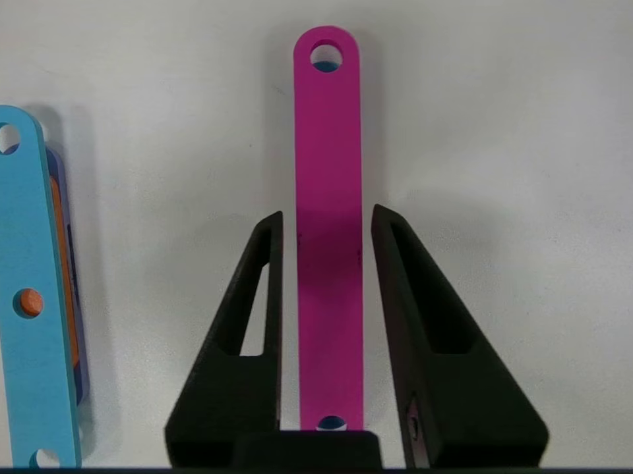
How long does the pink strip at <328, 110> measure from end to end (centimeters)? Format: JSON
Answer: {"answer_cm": 11.5}
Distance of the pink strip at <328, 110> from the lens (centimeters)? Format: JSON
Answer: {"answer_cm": 12.5}
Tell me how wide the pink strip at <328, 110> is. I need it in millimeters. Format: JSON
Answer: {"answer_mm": 19}
